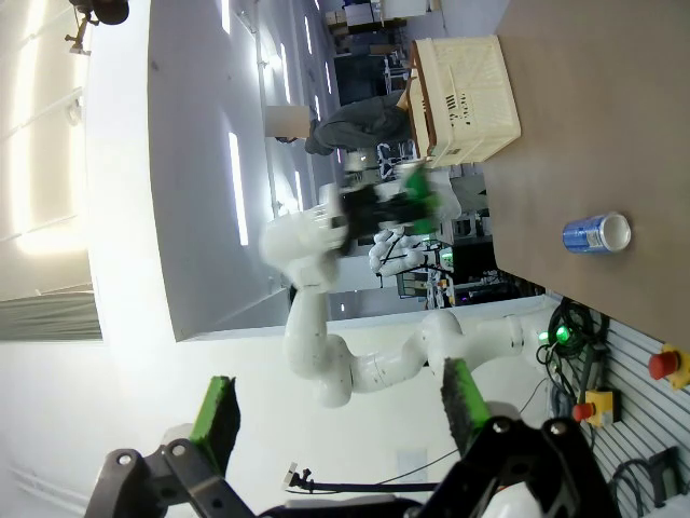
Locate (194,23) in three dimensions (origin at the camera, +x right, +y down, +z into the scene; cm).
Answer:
(-117.4, -188.7, 244.2)

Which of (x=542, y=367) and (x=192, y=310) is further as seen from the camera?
(x=192, y=310)

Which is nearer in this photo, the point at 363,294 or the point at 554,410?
the point at 554,410

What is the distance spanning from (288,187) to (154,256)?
2.414 metres

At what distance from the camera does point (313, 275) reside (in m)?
0.724

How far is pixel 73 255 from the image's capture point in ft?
9.362

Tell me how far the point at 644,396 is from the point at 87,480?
3.512 metres

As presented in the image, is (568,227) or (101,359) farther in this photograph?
(101,359)

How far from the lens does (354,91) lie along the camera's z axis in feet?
20.289

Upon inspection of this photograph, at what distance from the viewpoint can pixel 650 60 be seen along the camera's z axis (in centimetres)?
28.6

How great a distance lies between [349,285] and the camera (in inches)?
177.72

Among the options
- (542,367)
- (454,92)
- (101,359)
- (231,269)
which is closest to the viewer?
(454,92)

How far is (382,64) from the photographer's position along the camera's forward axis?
237.35 inches

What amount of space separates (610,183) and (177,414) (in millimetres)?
2410

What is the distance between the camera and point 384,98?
1.839m

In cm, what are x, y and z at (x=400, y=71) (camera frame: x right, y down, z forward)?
(87.0, -308.1, 558.9)

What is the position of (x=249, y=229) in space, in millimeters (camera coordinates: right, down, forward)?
(-829, -318, 3268)

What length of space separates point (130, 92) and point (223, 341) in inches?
63.10

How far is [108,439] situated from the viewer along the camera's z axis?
7.310ft

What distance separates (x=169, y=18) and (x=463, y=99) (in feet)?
7.937

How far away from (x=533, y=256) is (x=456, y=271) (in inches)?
79.18

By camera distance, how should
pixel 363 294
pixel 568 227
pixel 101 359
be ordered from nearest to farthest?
pixel 568 227 < pixel 101 359 < pixel 363 294

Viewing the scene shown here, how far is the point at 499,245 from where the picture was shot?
3.637ft
